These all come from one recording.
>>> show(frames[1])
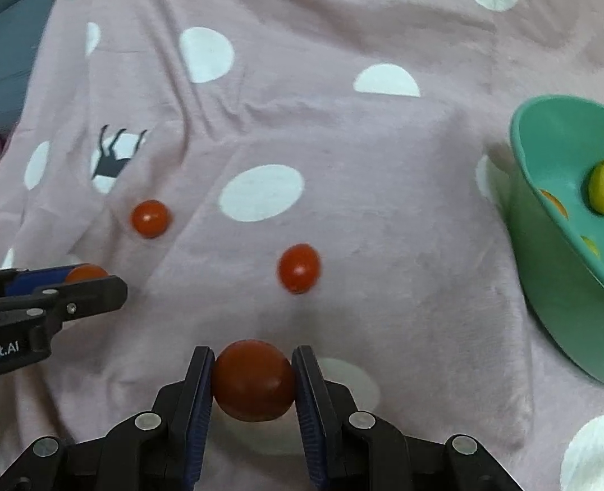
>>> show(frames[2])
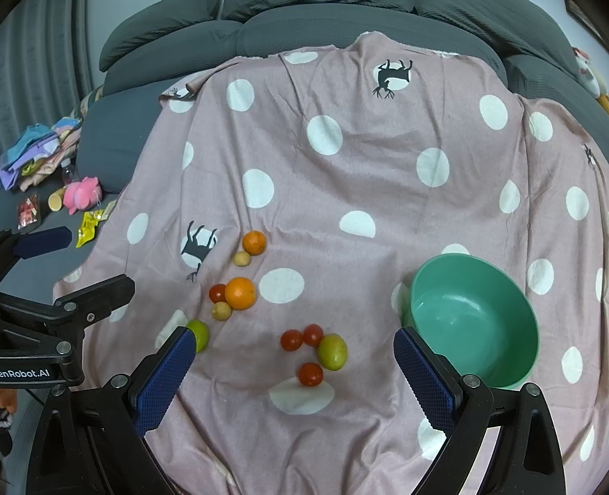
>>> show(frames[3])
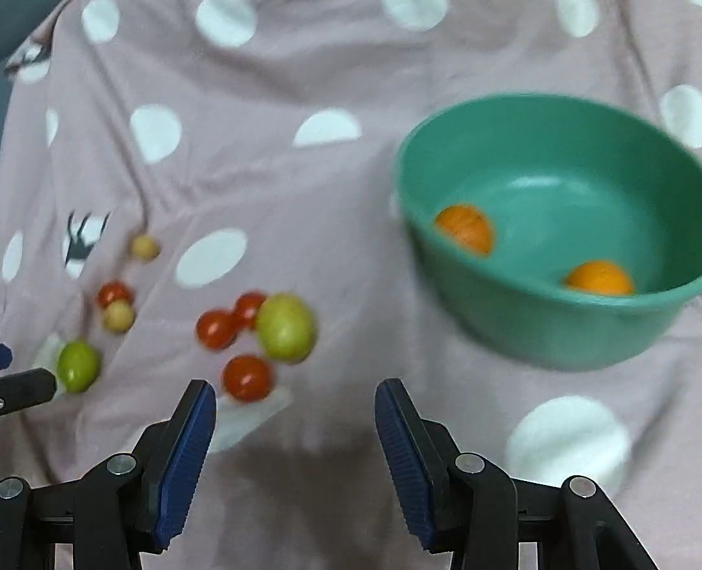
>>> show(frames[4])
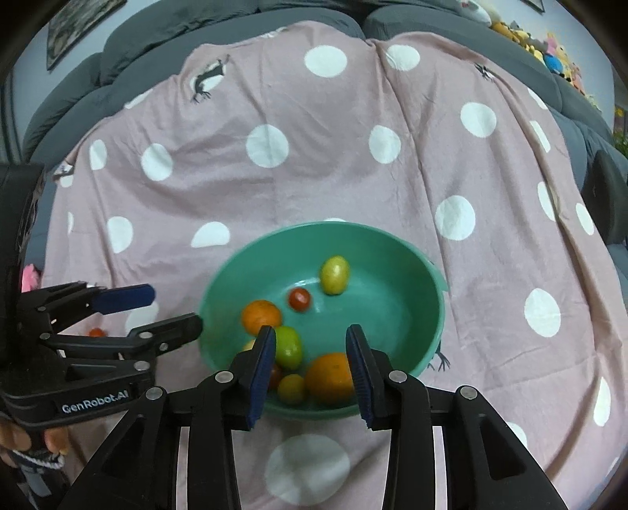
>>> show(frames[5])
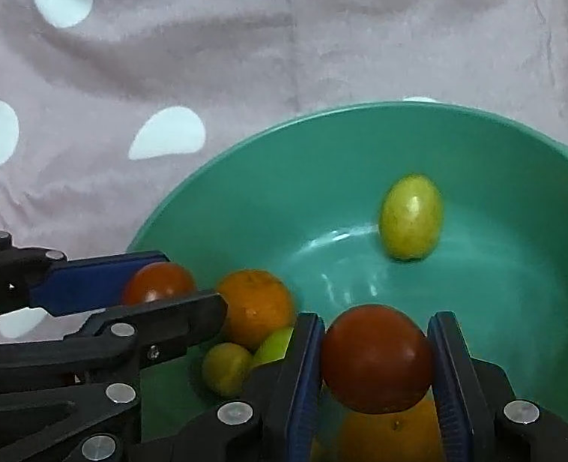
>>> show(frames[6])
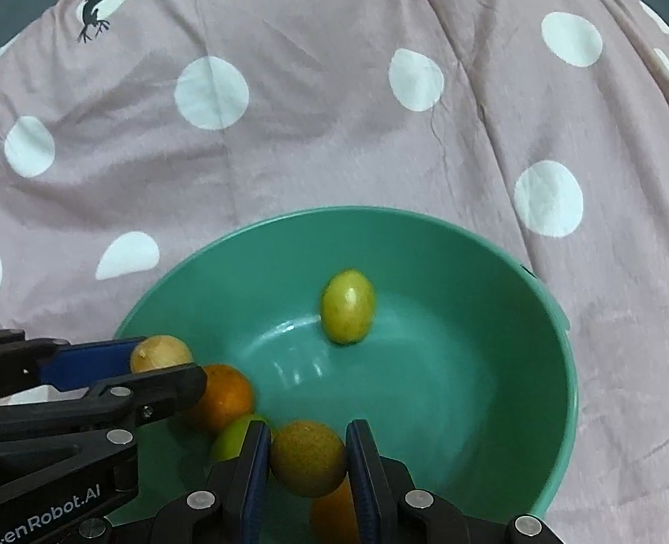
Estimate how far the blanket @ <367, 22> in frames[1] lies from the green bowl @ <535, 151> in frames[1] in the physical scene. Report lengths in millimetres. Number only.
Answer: 212
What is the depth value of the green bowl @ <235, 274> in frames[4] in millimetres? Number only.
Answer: 241
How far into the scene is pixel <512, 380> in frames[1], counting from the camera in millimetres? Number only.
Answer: 117
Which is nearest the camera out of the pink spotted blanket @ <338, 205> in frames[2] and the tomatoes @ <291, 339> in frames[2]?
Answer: tomatoes
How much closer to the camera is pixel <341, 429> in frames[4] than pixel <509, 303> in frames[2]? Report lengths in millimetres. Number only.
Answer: 103
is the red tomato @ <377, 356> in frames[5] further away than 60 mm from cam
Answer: yep
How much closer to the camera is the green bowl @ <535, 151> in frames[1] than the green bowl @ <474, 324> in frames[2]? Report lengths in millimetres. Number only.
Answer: 107
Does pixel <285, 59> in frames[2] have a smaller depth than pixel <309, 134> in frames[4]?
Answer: nope
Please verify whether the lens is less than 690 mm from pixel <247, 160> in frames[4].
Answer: yep
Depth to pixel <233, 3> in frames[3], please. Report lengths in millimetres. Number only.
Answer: 329
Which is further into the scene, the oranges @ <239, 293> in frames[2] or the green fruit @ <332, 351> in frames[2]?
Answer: oranges
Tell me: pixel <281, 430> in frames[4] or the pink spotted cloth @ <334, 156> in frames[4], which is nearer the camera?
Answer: pixel <281, 430> in frames[4]
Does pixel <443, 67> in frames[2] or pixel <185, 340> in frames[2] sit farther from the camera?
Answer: pixel <443, 67> in frames[2]
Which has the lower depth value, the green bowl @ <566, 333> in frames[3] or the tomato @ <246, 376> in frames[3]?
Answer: green bowl
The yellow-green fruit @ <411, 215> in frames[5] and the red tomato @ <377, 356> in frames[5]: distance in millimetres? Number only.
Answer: 135
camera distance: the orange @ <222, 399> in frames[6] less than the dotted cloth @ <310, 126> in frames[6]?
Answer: yep
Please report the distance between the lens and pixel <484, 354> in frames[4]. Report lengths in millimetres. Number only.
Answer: 211
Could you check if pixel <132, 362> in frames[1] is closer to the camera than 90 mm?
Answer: nope
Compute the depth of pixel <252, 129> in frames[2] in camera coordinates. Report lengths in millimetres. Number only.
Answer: 429
